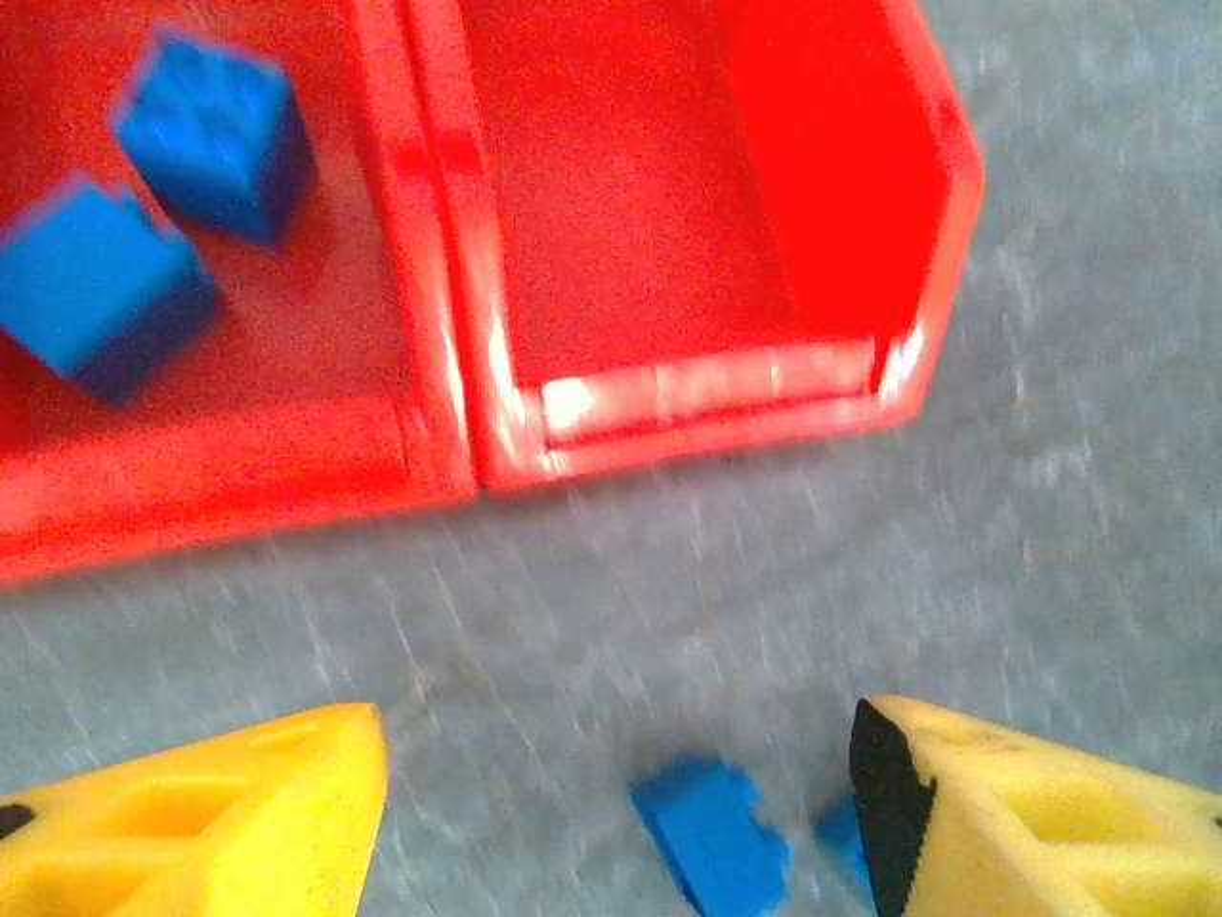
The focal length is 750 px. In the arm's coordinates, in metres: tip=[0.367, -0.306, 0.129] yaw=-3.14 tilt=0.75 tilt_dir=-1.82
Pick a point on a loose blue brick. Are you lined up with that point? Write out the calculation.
Loose blue brick: pixel (711, 837)
Spot straight below the gripper: (523, 704)
Gap right in the image ≈ 0.040 m
Gap up in the image ≈ -0.029 m
Image right, in the arm's axes = (cos(yaw), sin(yaw)) = (cos(-3.14), sin(-3.14)) = (-1.000, -0.002)
Image up, in the arm's axes = (-sin(yaw), cos(yaw)) = (0.002, -1.000)
Move = gap right * image right + gap up * image up = 0.040 * (-1.000, -0.002) + (-0.029) * (0.002, -1.000) = (-0.040, 0.029) m
Goal = tip + move = (0.367, -0.306) + (-0.040, 0.029) = (0.327, -0.277) m
Length of the move = sqrt((-0.040)^2 + 0.029^2) = 0.049 m
Lined up (within 0.02 m)? 0.049 >= 0.02, so no
